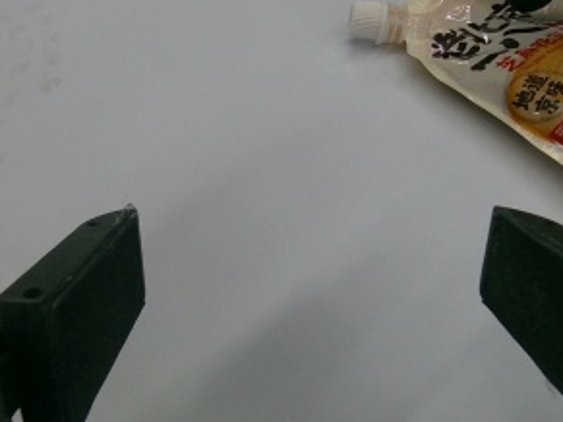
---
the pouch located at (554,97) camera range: 16.5 cm
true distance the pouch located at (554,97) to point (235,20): 16.9 cm
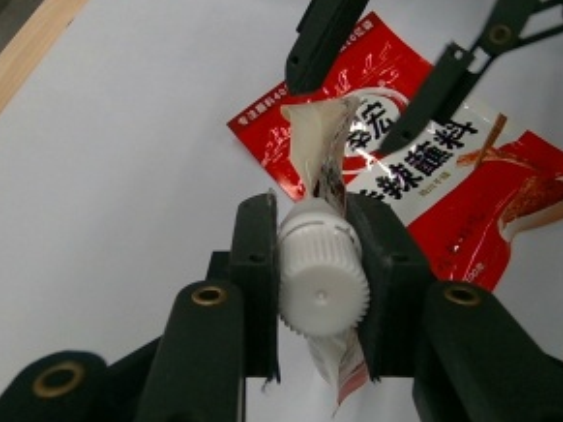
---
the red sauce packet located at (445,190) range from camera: 28.5 cm
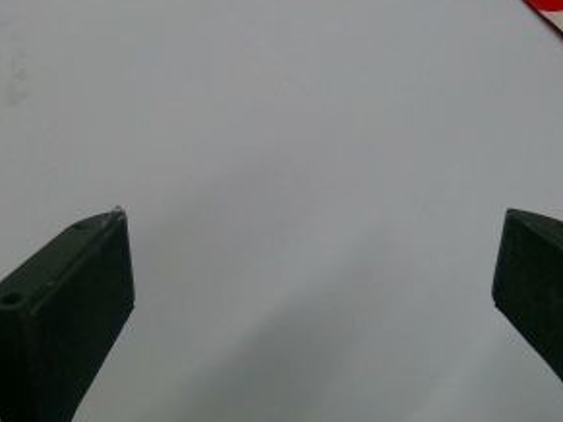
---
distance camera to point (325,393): 13.4 cm
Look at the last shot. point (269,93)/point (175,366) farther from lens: point (269,93)
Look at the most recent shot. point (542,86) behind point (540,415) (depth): 8.5 cm
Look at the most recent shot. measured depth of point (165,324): 14.9 cm
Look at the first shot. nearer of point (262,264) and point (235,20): point (262,264)
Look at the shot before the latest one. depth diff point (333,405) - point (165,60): -14.2 cm
